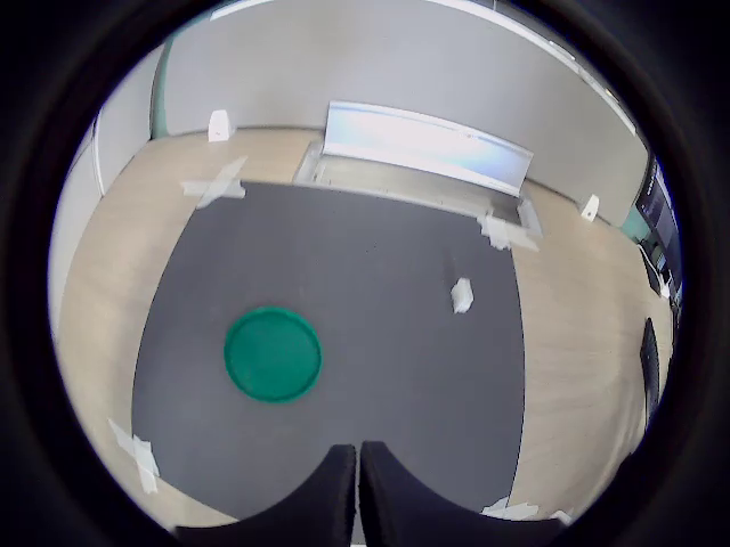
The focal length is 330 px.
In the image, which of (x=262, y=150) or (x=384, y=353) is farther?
(x=262, y=150)

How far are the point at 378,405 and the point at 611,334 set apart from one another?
367 millimetres

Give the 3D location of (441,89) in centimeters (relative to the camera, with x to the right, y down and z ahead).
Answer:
(9.8, -25.8, 33.6)

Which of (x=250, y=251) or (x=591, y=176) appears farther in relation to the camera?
(x=591, y=176)

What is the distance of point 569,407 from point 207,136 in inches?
26.41

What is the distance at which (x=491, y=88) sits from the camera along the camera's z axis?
31.2cm

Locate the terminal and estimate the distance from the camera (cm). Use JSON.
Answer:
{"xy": [461, 295], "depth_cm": 29.4}

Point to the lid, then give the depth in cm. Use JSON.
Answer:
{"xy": [270, 353], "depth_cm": 25.6}

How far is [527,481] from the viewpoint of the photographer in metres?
0.208

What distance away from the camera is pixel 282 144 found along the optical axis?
416 mm

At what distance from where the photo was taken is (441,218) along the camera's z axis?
1.211 feet

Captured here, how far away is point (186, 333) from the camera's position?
0.829 ft

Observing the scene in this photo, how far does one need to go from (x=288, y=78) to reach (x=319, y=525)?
1.506 ft

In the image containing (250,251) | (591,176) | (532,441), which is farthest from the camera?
(591,176)

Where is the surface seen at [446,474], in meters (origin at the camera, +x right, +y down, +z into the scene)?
(0.068, 0.166, 0.218)

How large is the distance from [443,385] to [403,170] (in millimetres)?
303

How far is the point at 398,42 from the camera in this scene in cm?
27.5

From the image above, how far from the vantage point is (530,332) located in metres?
0.303

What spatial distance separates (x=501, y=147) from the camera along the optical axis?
0.387 meters
